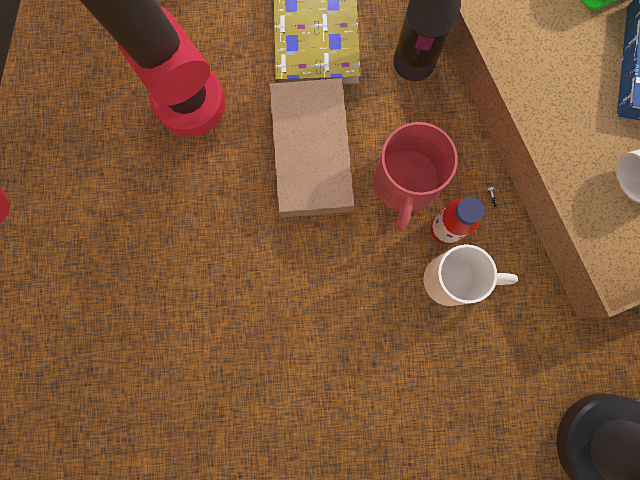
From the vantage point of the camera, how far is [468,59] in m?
0.70

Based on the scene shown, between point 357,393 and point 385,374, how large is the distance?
1.72 inches

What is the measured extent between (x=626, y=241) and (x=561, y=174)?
0.404 feet

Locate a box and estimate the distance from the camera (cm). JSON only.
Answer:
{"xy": [311, 148], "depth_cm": 68.8}

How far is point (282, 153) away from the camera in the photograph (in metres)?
0.69

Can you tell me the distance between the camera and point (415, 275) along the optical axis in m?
0.69

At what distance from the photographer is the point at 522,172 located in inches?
26.79

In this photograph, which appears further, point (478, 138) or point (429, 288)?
point (478, 138)

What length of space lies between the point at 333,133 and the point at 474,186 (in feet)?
0.68

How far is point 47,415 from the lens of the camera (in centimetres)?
66.6

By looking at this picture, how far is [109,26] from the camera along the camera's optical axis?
486mm

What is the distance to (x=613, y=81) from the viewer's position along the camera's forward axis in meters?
0.74

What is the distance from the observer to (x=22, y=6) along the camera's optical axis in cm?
75.9

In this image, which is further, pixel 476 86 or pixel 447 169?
pixel 476 86

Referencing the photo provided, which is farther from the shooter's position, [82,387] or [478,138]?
[478,138]

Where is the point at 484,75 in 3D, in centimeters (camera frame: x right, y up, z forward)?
(21.4, 21.4, 67.9)

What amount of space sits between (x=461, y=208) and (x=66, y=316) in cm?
52.2

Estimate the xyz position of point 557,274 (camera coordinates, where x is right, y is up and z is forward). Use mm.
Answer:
(317, -46, 695)
